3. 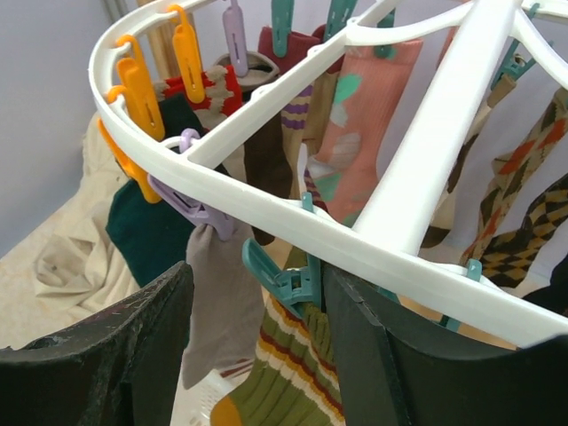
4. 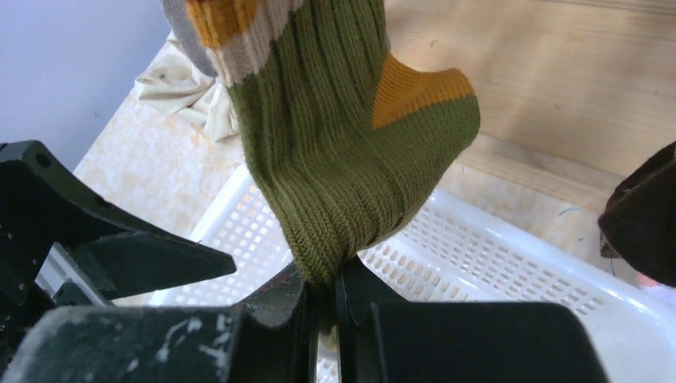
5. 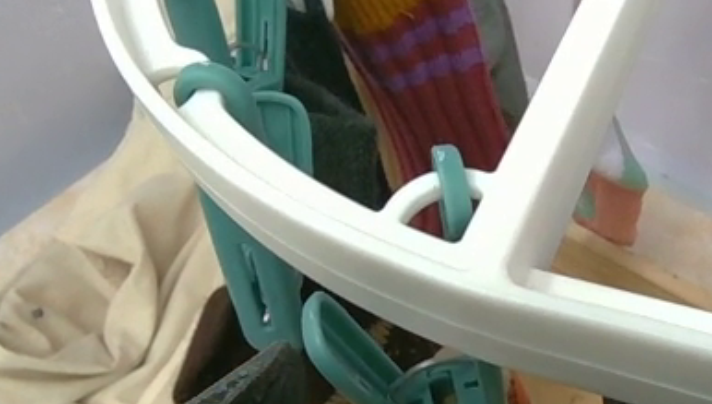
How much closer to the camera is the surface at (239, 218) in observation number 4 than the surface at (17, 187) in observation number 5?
433 mm.
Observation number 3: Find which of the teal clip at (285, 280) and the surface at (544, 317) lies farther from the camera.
The teal clip at (285, 280).
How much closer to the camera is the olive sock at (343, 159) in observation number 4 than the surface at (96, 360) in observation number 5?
441 mm.
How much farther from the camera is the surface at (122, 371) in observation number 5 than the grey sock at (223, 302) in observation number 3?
295 mm.
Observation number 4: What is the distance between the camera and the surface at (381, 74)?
118 mm.
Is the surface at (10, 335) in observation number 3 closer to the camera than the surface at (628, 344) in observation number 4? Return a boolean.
False
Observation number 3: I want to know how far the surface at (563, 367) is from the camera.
37 mm.
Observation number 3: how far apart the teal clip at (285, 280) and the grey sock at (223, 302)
100 mm.
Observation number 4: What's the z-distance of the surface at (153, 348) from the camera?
31 mm.
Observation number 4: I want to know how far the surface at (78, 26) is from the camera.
553 mm.
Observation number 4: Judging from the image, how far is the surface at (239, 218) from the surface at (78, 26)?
489 mm.
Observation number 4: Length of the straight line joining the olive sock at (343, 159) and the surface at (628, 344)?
231 mm.
